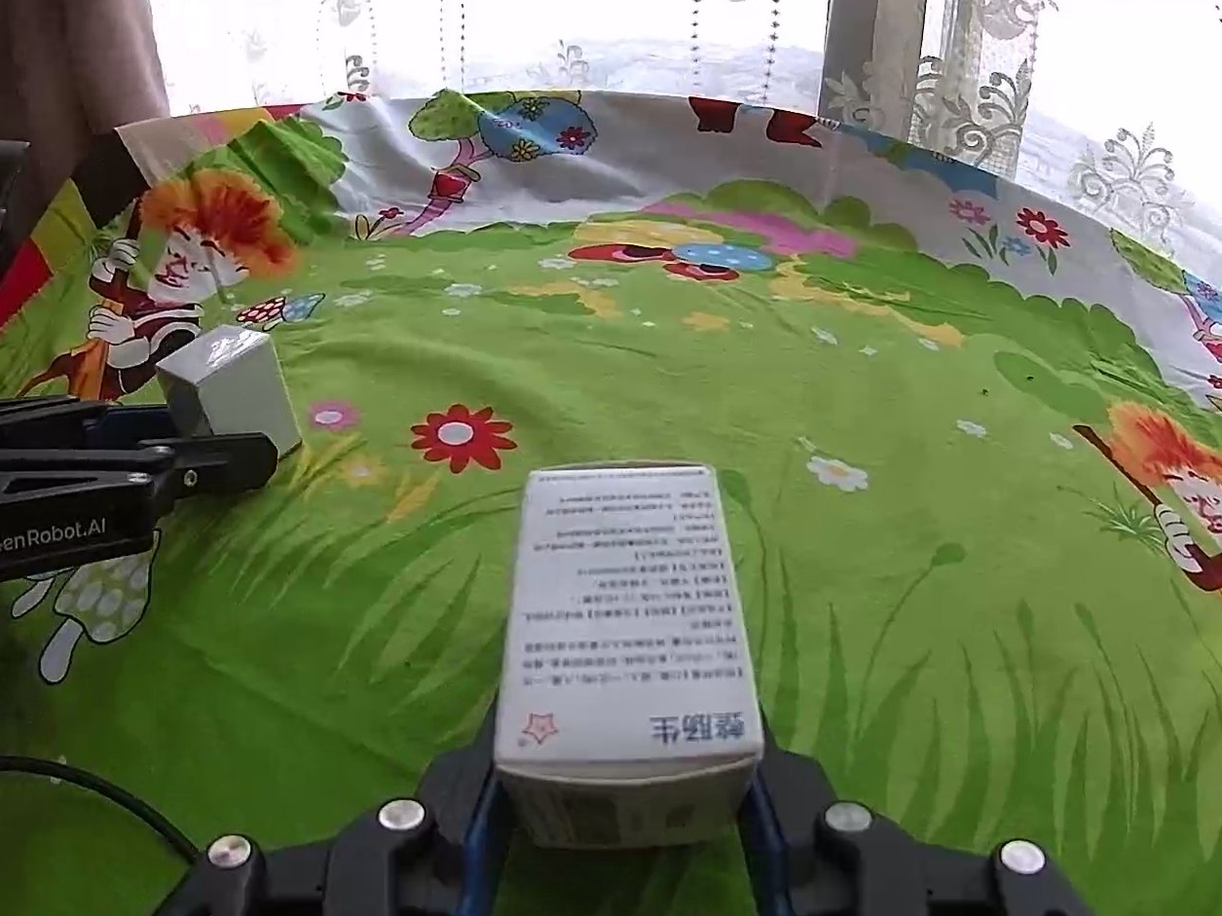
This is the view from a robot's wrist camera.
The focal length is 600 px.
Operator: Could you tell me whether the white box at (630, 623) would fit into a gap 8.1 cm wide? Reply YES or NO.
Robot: YES
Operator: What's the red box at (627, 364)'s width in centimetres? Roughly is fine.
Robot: no red box in view
